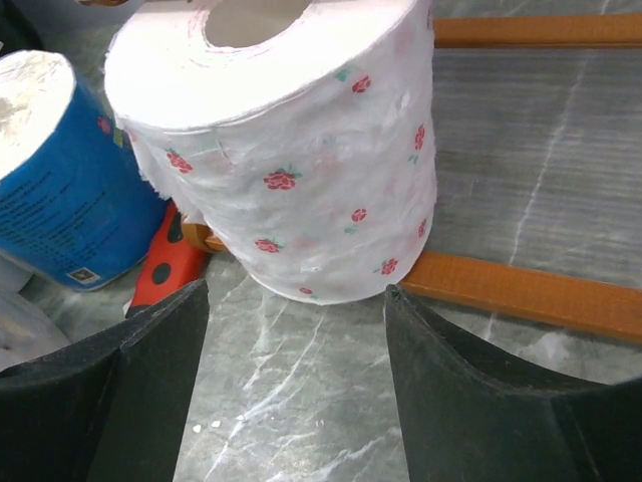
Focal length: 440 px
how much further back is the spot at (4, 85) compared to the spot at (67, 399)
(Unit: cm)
16.8
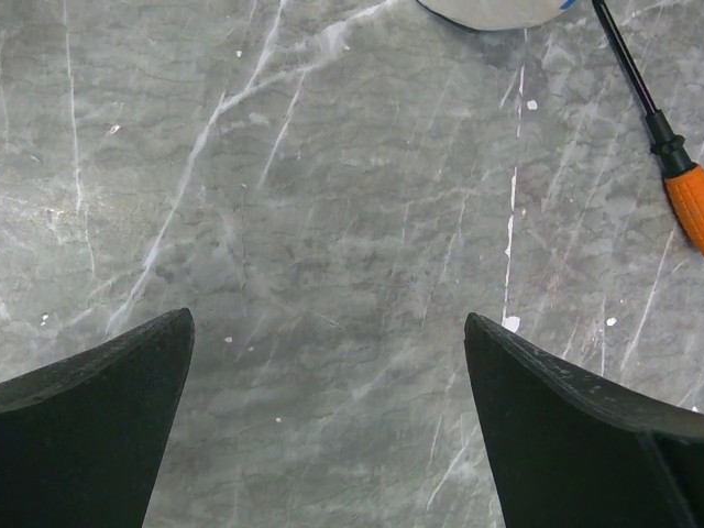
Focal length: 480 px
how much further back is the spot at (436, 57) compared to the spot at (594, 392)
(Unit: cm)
15.9
